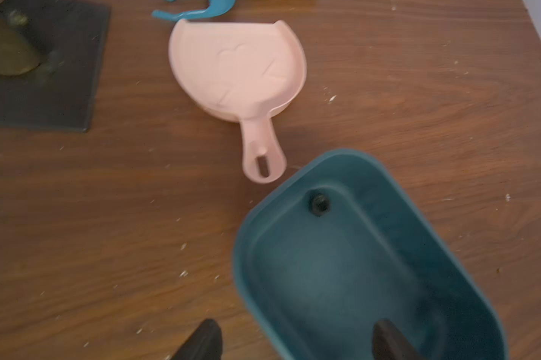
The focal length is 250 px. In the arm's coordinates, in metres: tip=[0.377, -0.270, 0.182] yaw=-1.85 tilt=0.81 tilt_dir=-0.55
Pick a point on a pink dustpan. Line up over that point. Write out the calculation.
Pink dustpan: pixel (237, 68)
Spot straight below the gripper: (257, 296)
Error right in the picture: about -0.026 m
Error up in the picture: about 0.228 m
Picture right, in the arm's axes = (cos(yaw), sin(yaw)) = (cos(-1.85), sin(-1.85)) = (-0.276, -0.961)
Picture up, in the arm's axes = (-sin(yaw), cos(yaw)) = (0.961, -0.276)
Move = error right * picture right + error up * picture up = -0.026 * (-0.276, -0.961) + 0.228 * (0.961, -0.276) = (0.226, -0.038) m
Goal = tip + move = (0.377, -0.270) + (0.226, -0.038) = (0.603, -0.308) m
Length of the move = sqrt(0.226^2 + (-0.038)^2) = 0.229 m
Lined up before moving (within 0.02 m)? 0.229 >= 0.02, so no
